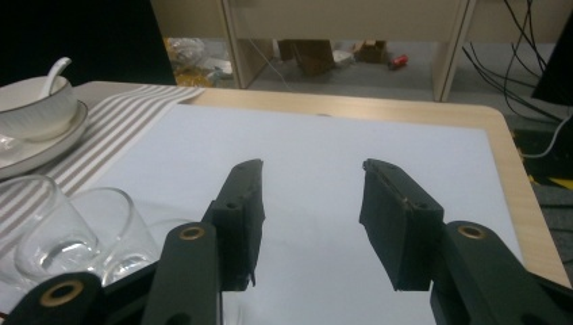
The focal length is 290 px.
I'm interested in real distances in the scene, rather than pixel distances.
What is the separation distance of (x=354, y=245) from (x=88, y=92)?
0.605 meters

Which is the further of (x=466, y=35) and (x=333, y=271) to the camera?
(x=466, y=35)

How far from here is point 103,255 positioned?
0.179m

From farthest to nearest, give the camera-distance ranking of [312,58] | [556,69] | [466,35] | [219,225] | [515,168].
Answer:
[312,58] → [466,35] → [556,69] → [515,168] → [219,225]

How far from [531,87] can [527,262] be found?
1.885 meters

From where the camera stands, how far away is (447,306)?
66mm

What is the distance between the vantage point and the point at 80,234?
235 millimetres

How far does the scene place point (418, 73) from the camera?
6.320 feet

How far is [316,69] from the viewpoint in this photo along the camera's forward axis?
2005 mm

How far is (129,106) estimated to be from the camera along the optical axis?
499 millimetres

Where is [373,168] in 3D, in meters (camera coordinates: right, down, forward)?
(0.028, 0.002, 0.094)

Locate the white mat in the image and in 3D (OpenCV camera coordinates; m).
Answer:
(325, 142), at (0.049, -0.026, 0.374)

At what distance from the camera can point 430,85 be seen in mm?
1794

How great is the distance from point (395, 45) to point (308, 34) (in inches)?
39.82

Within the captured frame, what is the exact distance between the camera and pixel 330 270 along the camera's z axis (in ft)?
0.809

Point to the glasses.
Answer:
[75,229]

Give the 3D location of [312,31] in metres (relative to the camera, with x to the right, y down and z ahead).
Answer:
(0.143, -0.714, 1.596)

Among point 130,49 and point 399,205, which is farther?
point 130,49

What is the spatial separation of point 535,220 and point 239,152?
1.061 ft
